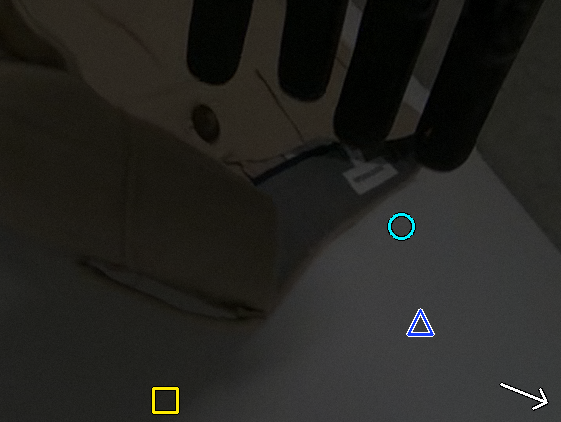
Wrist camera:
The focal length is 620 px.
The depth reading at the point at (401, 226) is 42.4 centimeters.
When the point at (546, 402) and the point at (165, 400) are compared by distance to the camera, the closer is the point at (165, 400).
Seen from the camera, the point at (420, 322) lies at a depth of 38.0 centimeters.
